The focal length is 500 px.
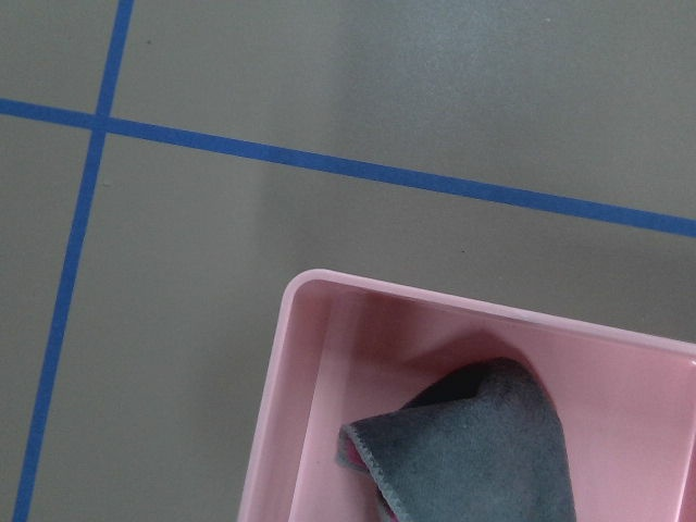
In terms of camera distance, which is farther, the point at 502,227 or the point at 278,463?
the point at 502,227

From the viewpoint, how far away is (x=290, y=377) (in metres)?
0.235

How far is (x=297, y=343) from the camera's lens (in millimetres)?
235

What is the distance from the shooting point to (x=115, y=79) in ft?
1.073

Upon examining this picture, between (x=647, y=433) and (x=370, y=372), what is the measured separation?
0.543ft

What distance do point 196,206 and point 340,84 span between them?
12.0 cm

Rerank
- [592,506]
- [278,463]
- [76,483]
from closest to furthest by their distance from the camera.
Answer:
[278,463] < [592,506] < [76,483]

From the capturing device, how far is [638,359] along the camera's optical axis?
0.295 metres

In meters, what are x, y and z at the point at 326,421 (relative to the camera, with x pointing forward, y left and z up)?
(0.308, 0.014, -0.099)

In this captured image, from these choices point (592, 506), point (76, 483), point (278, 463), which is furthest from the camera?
point (76, 483)

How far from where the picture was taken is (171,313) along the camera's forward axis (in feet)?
1.055

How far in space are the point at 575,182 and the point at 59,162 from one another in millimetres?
328

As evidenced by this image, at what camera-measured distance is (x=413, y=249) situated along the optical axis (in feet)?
1.016

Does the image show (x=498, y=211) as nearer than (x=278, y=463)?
No

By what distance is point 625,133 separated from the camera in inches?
11.83

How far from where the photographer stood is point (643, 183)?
0.982 ft

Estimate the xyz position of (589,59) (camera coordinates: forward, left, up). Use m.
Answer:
(0.303, -0.145, 0.121)

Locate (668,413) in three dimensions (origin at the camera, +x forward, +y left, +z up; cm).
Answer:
(29.2, -18.6, -9.0)

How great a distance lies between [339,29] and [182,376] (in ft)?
0.790

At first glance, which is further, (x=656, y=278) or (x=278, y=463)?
(x=656, y=278)

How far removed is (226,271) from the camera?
0.319 meters

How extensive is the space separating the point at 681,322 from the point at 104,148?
1.223 ft

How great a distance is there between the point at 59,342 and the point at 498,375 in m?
0.276
